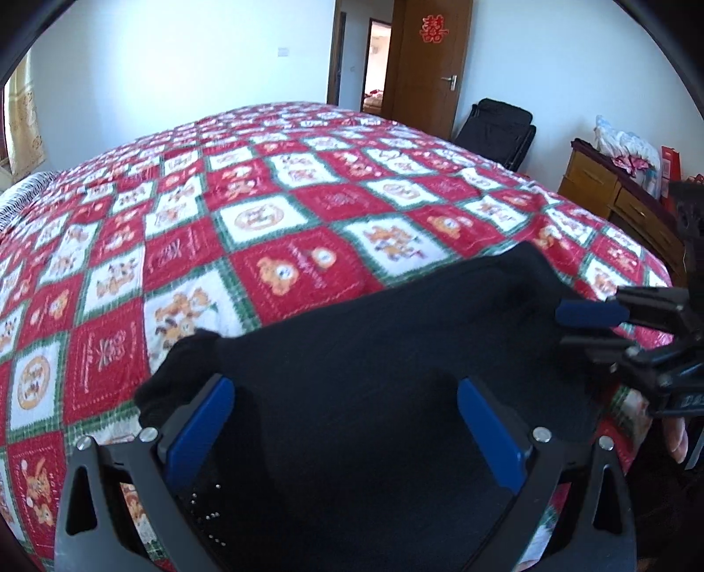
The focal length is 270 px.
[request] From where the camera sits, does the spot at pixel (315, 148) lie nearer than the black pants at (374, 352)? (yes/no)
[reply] no
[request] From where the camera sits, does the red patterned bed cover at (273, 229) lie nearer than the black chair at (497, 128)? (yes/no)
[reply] yes
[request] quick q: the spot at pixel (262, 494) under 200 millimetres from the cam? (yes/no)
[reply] yes
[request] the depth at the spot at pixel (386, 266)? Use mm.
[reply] 214 millimetres, roughly.
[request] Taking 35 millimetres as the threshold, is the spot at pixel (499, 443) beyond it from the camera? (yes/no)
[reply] yes
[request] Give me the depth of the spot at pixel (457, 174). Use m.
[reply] Roughly 0.421 metres from the viewpoint.
